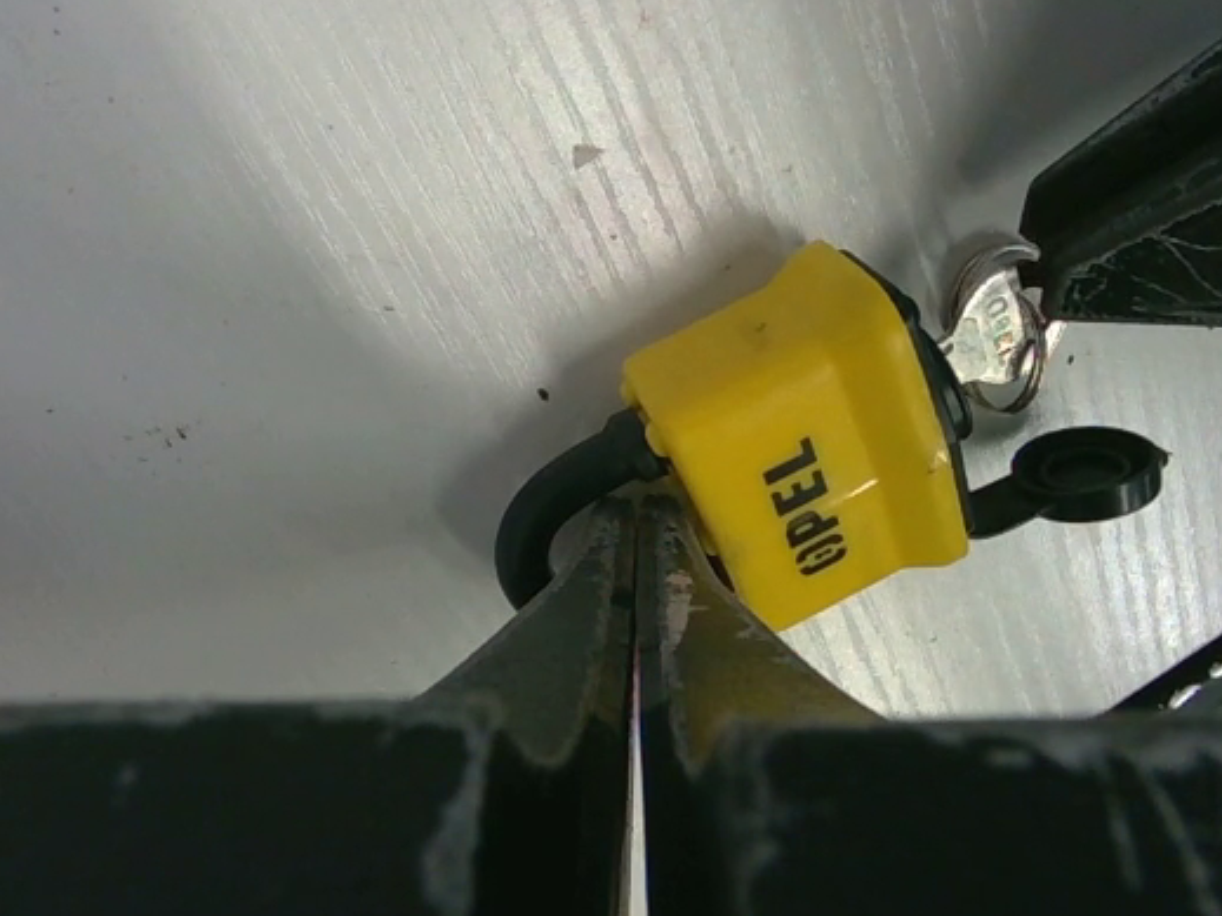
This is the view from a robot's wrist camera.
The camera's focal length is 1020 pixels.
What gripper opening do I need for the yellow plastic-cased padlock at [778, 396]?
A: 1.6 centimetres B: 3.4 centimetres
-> B
